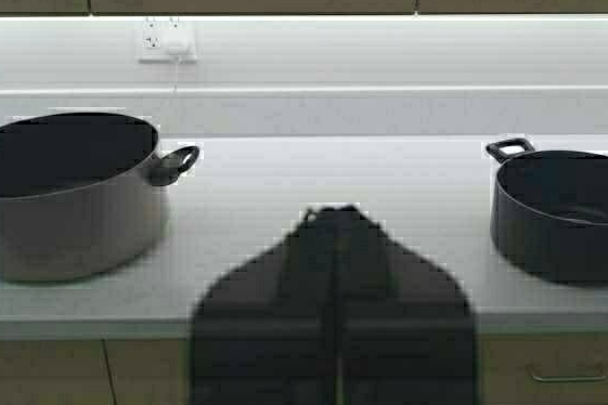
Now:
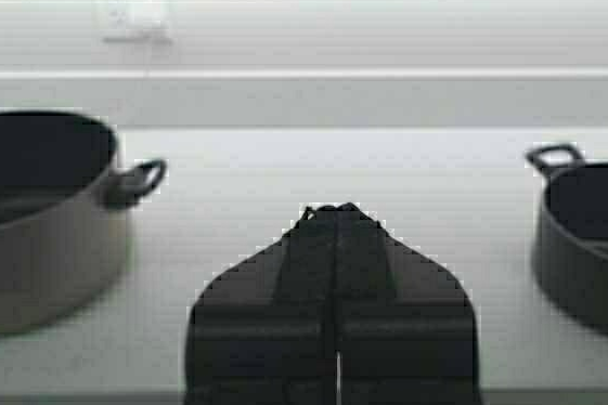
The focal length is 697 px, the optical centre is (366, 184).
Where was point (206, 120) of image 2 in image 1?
[224, 129]
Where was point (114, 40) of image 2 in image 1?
[148, 61]
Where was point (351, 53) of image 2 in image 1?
[347, 72]
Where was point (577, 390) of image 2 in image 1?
[523, 320]
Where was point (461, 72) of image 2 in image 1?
[439, 88]
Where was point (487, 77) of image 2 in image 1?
[460, 92]
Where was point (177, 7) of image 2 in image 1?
[202, 33]
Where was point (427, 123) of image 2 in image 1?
[411, 132]
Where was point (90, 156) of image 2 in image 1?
[132, 150]
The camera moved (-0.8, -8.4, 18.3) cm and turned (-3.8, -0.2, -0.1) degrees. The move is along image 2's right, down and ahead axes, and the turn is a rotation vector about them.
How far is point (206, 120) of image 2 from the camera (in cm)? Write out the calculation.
Match in image 1: (224, 129)
Lens distortion: small
Corrected for the turn = (224, 129) rotated by (3.8, 0.2, 0.1) degrees = (226, 82)
Shift in y = 82 - 120 = -38 px
Pixels from centre = 82 - 184 = -102 px
Depth = (focal length * move down - pixels from centre * move ahead) / shift = (697 * (-8.4) - (-102) * 18.3) / (-38) = (-5854.8 - (-1866.6)) / (-38) = -3988.2 / (-38) = 105.0 cm
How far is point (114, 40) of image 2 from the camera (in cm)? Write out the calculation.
Match in image 1: (148, 61)
Lens distortion: small
Corrected for the turn = (148, 61) rotated by (3.8, 0.2, 0.1) degrees = (148, 12)
Shift in x = 148 - 114 = 34 px
Pixels from centre = 148 - 366 = -218 px
Depth = (focal length * move right - pixels from centre * move ahead) / shift = (697 * (-0.8) - (-218) * 18.3) / 34 = (-557.6 - (-3989.4)) / 34 = 3431.8 / 34 = 100.9 cm
